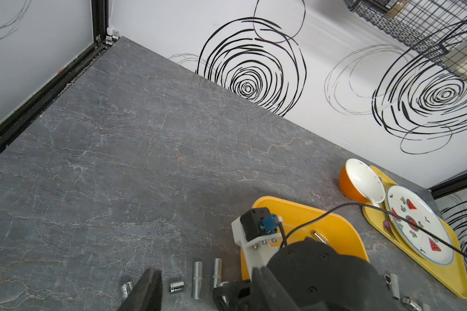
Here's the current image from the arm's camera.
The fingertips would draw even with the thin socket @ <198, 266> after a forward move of 16.7 cm.
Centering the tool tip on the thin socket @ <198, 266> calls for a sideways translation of 1.1 cm to the left.
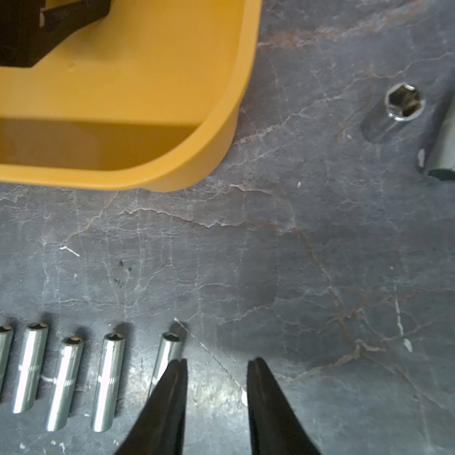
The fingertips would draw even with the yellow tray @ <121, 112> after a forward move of 10.6 cm.
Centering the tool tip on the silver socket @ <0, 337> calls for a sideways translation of 13.2 cm to the left.
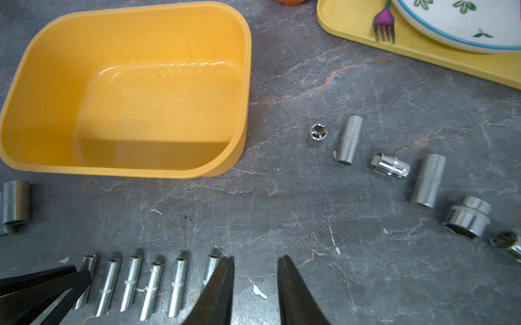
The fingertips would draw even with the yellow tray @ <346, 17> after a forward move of 21.8 cm.
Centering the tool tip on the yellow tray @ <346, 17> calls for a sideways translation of 11.2 cm to the right.
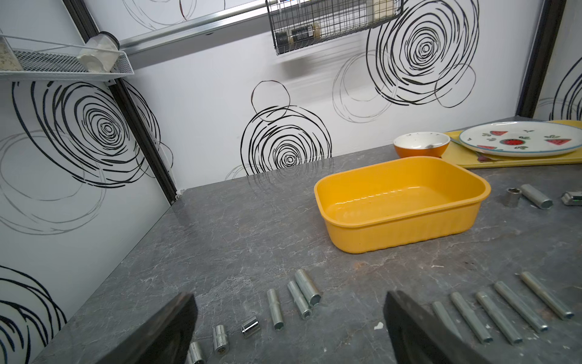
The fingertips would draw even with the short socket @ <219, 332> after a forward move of 8.2 cm.
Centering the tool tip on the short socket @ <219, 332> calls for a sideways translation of 8.5 cm to the left.
